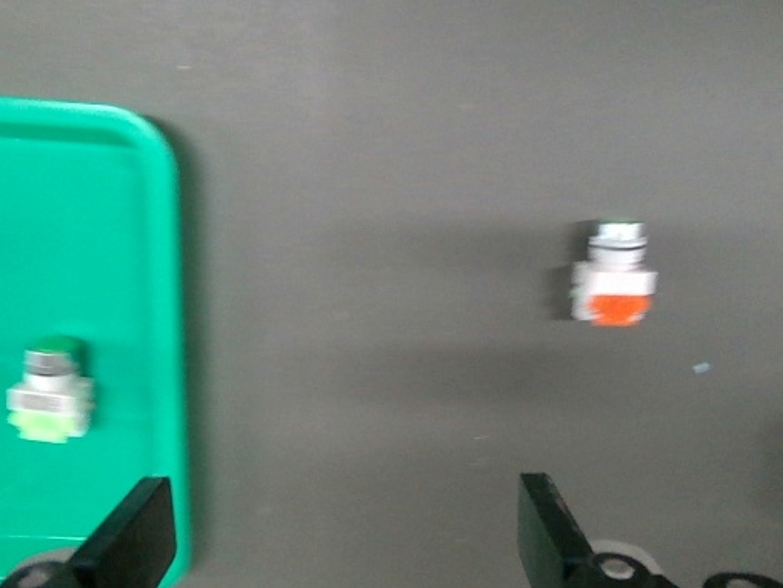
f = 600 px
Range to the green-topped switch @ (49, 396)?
It's 0.369m away.
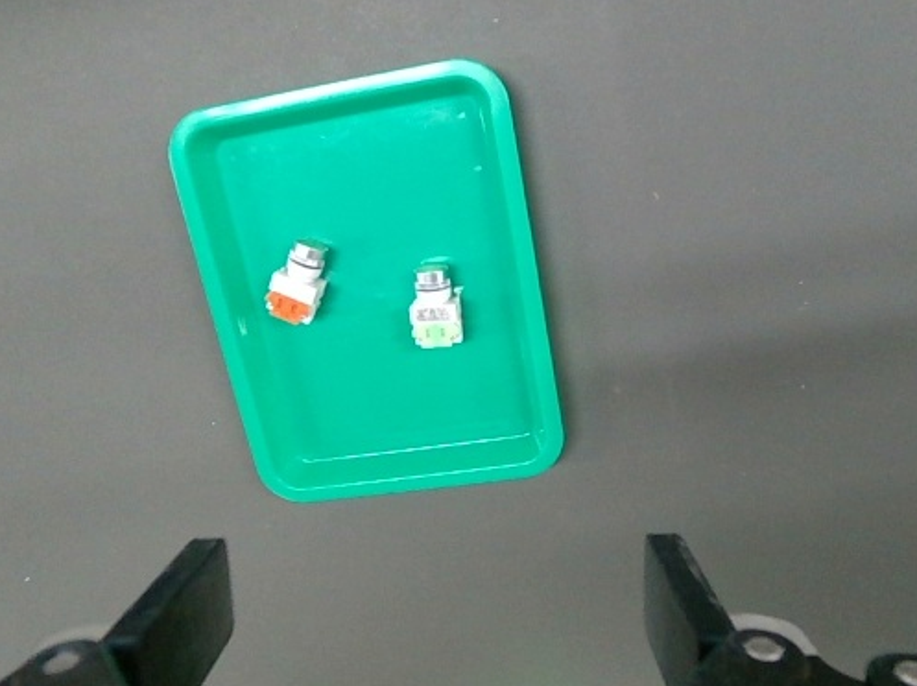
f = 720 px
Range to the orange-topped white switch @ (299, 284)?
It's 0.561m away.
